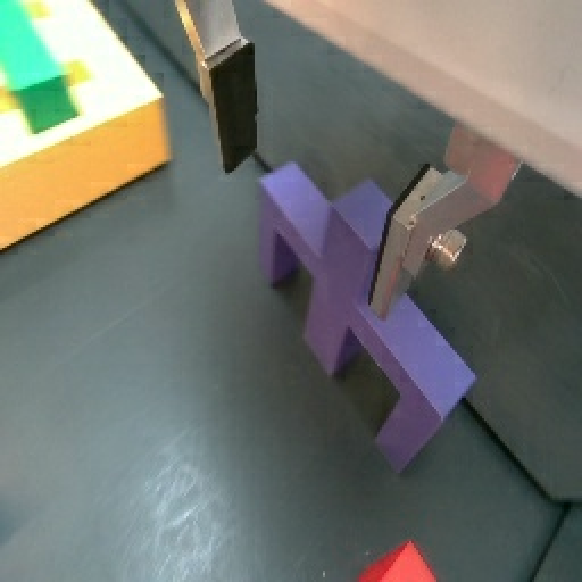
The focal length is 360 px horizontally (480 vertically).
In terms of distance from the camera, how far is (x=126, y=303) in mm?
265

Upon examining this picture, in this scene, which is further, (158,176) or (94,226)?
(158,176)

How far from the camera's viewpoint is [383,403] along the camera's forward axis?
247 mm

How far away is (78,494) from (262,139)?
0.855ft

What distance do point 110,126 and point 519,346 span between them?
1.059 feet

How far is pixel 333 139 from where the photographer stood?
30.2 cm

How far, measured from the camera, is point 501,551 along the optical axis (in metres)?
0.21

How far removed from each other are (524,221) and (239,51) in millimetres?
199

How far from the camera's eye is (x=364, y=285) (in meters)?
0.19

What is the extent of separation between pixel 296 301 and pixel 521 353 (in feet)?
0.51

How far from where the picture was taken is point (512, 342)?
231 mm

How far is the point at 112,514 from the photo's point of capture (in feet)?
0.66

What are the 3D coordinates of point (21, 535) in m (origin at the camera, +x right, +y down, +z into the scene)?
(-0.143, 0.100, 0.192)

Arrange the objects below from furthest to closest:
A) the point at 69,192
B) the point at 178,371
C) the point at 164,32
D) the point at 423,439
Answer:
the point at 164,32 → the point at 69,192 → the point at 178,371 → the point at 423,439

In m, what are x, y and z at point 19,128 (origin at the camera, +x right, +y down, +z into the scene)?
(-0.199, -0.091, 0.263)

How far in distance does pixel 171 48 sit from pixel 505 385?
1.396 ft

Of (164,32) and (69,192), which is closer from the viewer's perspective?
(69,192)

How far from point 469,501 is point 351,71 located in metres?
0.26

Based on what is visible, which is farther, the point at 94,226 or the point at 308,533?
the point at 94,226

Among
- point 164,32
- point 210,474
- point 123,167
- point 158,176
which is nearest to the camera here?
point 210,474

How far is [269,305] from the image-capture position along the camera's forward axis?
27.6 centimetres

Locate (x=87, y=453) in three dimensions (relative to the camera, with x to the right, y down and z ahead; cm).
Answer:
(-12.0, 7.4, 21.4)

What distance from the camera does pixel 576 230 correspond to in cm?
21.6
